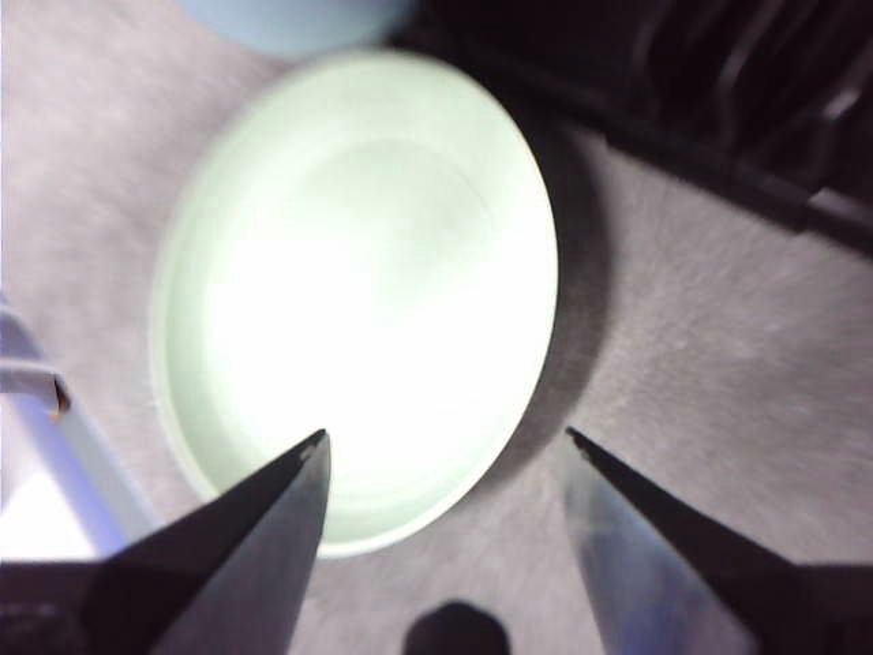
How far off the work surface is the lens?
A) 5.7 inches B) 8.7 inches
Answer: B
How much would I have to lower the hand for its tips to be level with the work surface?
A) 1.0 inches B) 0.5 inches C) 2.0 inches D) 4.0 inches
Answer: D
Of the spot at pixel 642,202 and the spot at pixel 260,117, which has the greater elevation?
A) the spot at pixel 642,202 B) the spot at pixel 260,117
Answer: B
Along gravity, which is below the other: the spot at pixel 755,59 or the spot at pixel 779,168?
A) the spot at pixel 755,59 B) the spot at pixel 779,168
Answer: B
